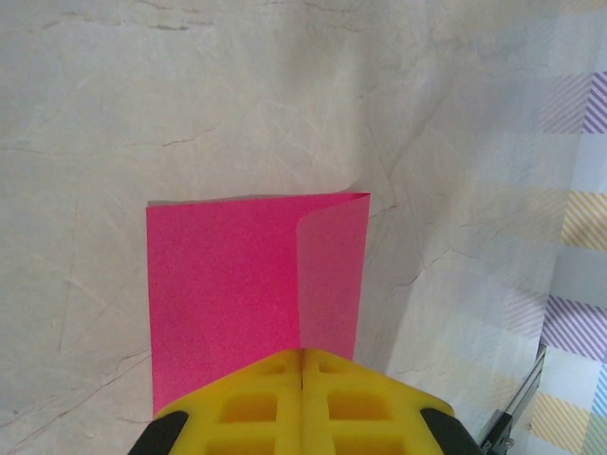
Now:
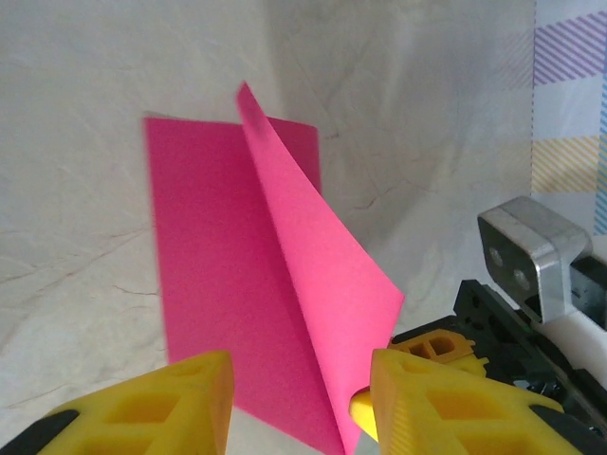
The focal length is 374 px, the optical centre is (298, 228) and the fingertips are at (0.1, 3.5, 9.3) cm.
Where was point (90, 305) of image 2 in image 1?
[86, 447]
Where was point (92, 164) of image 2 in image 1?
[110, 271]
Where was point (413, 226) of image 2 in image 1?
[450, 296]
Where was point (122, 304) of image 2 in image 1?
[125, 439]
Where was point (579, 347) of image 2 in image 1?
out of view
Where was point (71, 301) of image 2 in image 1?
[62, 448]
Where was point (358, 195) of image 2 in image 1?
[404, 271]
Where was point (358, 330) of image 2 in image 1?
out of view
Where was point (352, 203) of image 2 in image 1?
[397, 280]
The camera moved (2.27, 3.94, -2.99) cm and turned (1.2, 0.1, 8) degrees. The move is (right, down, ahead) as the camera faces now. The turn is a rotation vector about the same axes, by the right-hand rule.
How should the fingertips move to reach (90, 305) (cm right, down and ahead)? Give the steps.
Same point in image 1: (86, 447)
Lens distortion: small
With the camera's turn undone = (86, 447) rotated by (-1.2, -0.1, -8) degrees = (116, 486)
Shift in y = 486 - 305 = 181 px
Pixels from centre = 486 - 228 = 258 px
Depth = (focal length · move down - pixels from centre · move ahead) / shift = (374 · 3.94 - 258 · (-2.99)) / 181 = (1473.56 - (-771.42)) / 181 = 2244.98 / 181 = 12.4 cm
Right of the camera = (x - centre x) · depth / focal length = (90 - 298) · 12.4 / 374 = -6.9 cm
Down from the camera = (y - centre y) · depth / focal length = (305 - 228) · 12.4 / 374 = 2.6 cm
Offset = (right, down, depth) - fingertips = (-6.9, 2.6, 12.4) - (0.1, 3.5, 9.3) = (-7.0, -0.9, 3.1) cm
Would the fingertips close on that exact spot? no
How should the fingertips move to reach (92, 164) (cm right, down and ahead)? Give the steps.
Same point in image 1: (110, 271)
Lens distortion: small
With the camera's turn undone = (110, 271) rotated by (-1.2, -0.1, -8) degrees = (117, 305)
Shift in y = 305 - 164 = 141 px
Pixels from centre = 305 - 228 = 77 px
Depth = (focal length · move down - pixels from centre · move ahead) / shift = (374 · 3.94 - 77 · (-2.99)) / 141 = (1473.56 - (-230.23)) / 141 = 1703.79 / 141 = 12.1 cm
Right of the camera = (x - centre x) · depth / focal length = (92 - 298) · 12.1 / 374 = -6.7 cm
Down from the camera = (y - centre y) · depth / focal length = (164 - 228) · 12.1 / 374 = -2.1 cm
Offset = (right, down, depth) - fingertips = (-6.7, -2.1, 12.1) - (0.1, 3.5, 9.3) = (-6.8, -5.6, 2.8) cm
Would the fingertips close on that exact spot? no
